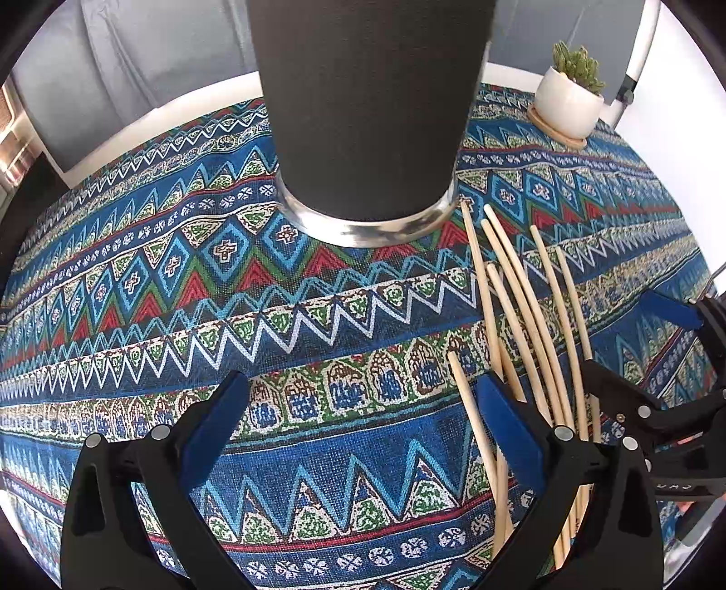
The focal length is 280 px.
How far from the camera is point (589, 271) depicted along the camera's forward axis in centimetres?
14.0

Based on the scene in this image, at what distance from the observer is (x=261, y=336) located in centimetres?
12.2

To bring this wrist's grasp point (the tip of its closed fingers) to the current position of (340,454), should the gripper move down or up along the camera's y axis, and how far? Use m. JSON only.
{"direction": "down", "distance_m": 0.030}

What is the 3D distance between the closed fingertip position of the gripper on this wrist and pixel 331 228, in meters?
0.072

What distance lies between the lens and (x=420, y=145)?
10.0 cm

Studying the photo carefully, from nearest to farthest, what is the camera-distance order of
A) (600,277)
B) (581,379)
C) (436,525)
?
(436,525)
(581,379)
(600,277)

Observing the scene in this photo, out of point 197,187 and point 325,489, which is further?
point 197,187

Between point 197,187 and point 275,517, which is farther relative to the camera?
point 197,187

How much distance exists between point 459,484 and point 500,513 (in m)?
0.029

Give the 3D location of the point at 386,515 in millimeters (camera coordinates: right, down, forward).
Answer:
(10, 91, 90)

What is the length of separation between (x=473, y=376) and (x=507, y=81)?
504 mm

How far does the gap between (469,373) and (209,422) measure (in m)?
0.107

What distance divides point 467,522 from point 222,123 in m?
0.338

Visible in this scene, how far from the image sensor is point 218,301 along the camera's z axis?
129 mm

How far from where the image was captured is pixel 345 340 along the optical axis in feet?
0.402

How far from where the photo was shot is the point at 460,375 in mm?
114

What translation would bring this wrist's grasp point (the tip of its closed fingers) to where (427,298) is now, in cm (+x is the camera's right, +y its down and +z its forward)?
(3.2, -3.3, 0.1)

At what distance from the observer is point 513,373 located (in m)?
0.114

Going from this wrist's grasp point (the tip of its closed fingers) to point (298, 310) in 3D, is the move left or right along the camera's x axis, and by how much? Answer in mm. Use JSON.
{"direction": "left", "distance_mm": 29}

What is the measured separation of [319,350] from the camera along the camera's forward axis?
120mm

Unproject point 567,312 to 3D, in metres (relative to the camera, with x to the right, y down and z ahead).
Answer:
(0.119, 0.009, 0.129)

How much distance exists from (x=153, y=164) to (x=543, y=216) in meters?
0.333

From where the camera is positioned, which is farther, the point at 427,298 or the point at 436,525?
the point at 427,298

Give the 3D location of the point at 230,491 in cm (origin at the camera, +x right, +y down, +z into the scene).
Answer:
(-5.7, 8.6, 9.1)

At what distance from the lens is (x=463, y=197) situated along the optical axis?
162 millimetres

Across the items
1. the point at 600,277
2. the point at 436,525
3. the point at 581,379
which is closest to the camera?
the point at 436,525

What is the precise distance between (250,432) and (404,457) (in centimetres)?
6.6
